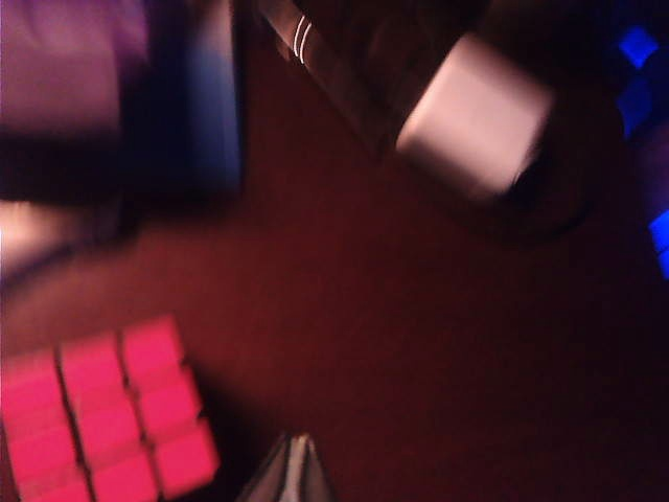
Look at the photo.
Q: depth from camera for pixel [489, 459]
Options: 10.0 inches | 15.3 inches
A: 10.0 inches
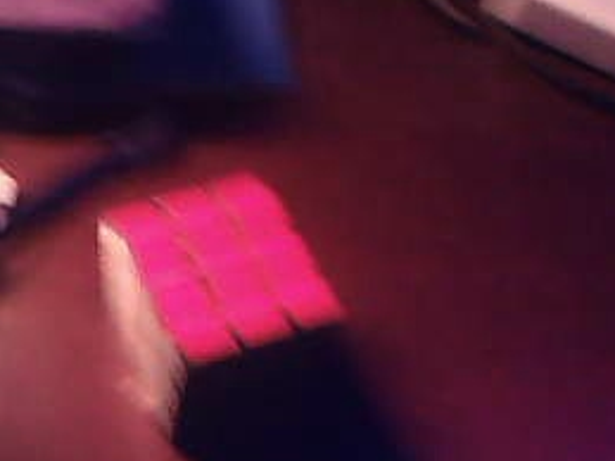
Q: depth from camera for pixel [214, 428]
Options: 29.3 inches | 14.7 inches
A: 14.7 inches
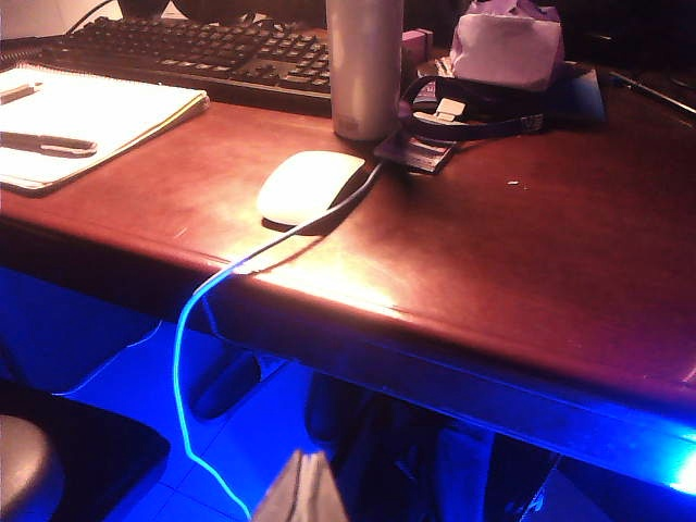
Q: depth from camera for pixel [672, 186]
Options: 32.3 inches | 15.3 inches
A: 15.3 inches
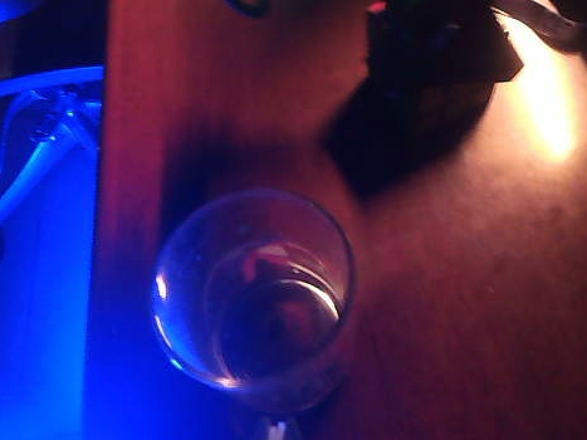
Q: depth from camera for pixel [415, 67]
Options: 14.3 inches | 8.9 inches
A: 8.9 inches
